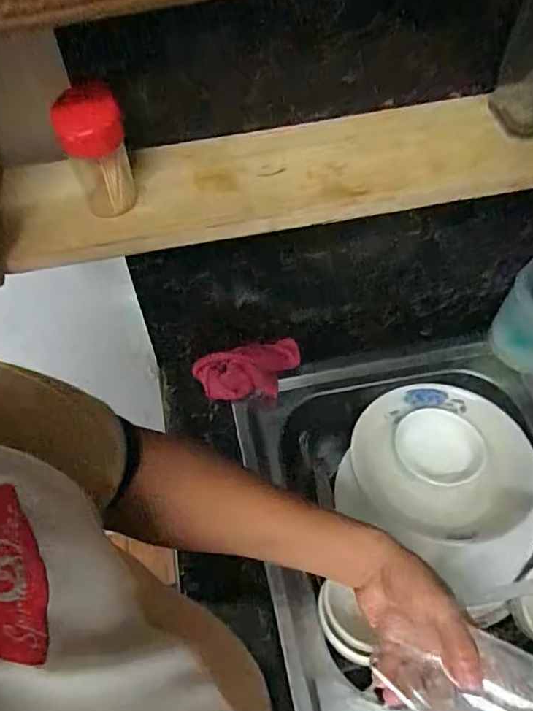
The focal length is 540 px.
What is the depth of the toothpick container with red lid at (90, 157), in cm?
39.3
